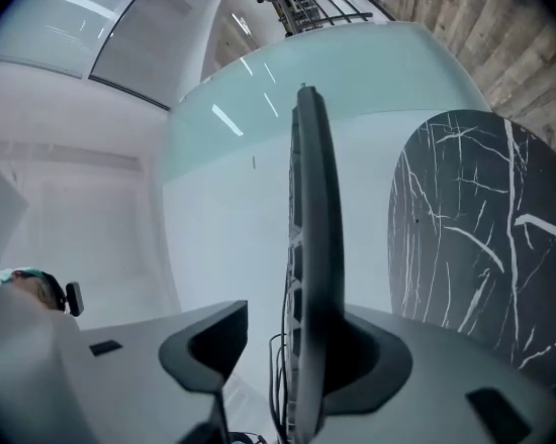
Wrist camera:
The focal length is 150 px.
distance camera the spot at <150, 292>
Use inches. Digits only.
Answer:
65.6
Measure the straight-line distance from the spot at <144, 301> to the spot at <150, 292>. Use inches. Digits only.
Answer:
6.1
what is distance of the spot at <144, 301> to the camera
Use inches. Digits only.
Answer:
61.3
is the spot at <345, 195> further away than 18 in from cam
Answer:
yep
